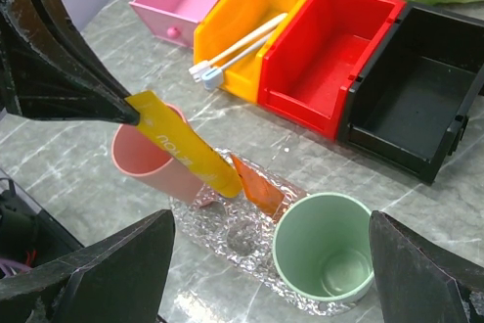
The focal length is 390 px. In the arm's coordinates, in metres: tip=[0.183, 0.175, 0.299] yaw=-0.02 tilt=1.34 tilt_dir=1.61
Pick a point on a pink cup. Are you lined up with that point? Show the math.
Pink cup: pixel (137, 157)
Where the gripper would land if lowered straight down: (353, 303)
Gap right in the image ≈ -0.219 m
Gap up in the image ≈ 0.156 m
Image right, in the arm's axes = (cos(yaw), sin(yaw)) = (cos(-0.02), sin(-0.02)) = (1.000, -0.020)
Image up, in the arm's axes = (-sin(yaw), cos(yaw)) = (0.020, 1.000)
Move = gap right × image right + gap up × image up = -0.219 × (1.000, -0.020) + 0.156 × (0.020, 1.000) = (-0.216, 0.160) m
Target = tip + move = (0.183, 0.175) + (-0.216, 0.160) = (-0.033, 0.335) m
Length of the move = √((-0.216)² + 0.160²) = 0.269 m
Lined up (within 0.02 m)? 0.269 ≥ 0.02, so no
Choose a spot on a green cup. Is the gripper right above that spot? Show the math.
Green cup: pixel (322, 253)
Where the gripper would land if lowered straight down: (353, 303)
Gap right in the image ≈ -0.029 m
Gap up in the image ≈ 0.053 m
Image right, in the arm's axes = (cos(yaw), sin(yaw)) = (cos(-0.02), sin(-0.02)) = (1.000, -0.020)
Image up, in the arm's axes = (-sin(yaw), cos(yaw)) = (0.020, 1.000)
Move = gap right × image right + gap up × image up = -0.029 × (1.000, -0.020) + 0.053 × (0.020, 1.000) = (-0.028, 0.054) m
Target = tip + move = (0.183, 0.175) + (-0.028, 0.054) = (0.155, 0.229) m
Length of the move = √((-0.028)² + 0.054²) = 0.061 m
Lined up (within 0.02 m)? 0.061 ≥ 0.02, so no
